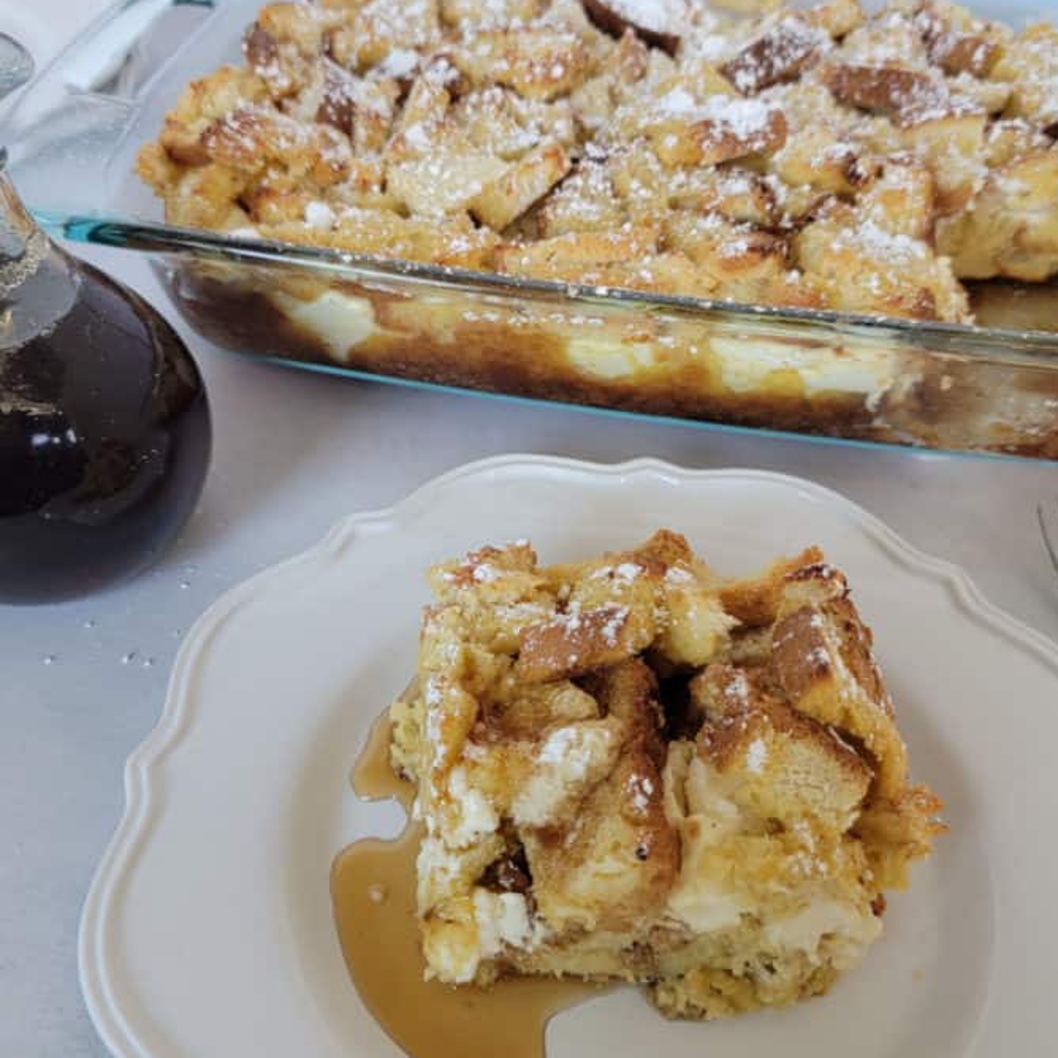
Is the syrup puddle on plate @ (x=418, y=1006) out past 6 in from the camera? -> yes
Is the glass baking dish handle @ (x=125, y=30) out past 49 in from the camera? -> no
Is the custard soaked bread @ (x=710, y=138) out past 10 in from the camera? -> yes
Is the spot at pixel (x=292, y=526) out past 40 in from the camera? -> no
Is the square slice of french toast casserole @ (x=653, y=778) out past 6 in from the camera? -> yes
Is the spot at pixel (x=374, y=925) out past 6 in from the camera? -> yes
